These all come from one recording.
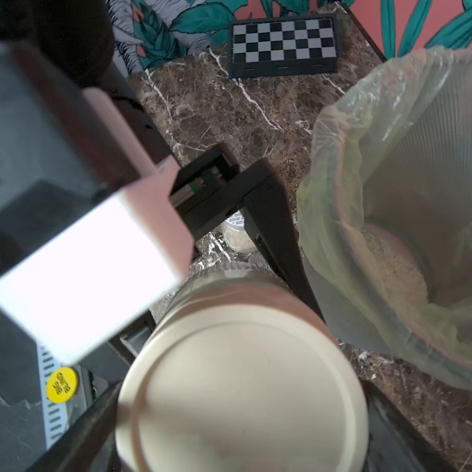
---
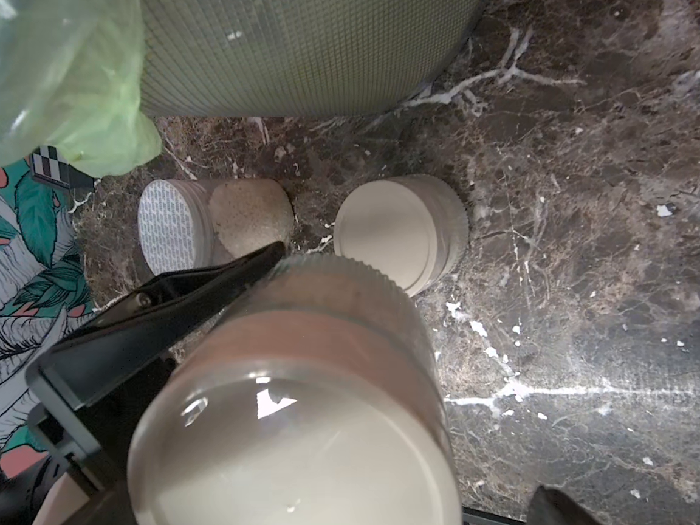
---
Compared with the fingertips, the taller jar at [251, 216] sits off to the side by 70 mm left.
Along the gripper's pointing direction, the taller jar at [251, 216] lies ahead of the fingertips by 290 mm.
